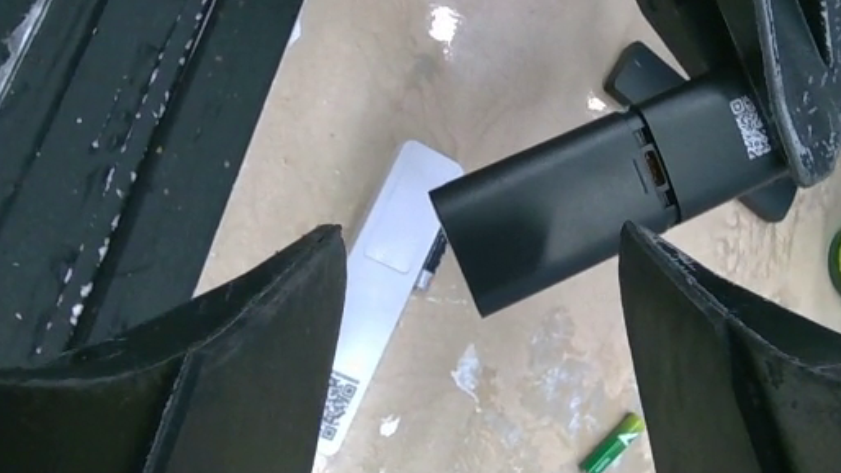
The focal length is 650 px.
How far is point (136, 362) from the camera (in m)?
0.070
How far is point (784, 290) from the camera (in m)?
0.422
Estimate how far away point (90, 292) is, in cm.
27.5
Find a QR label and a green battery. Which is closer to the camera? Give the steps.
QR label: at (748, 121), depth ≈ 19.4 cm
Green battery: at (607, 452), depth ≈ 34.8 cm
Comparison: 19.4 < 34.8
Closer: QR label
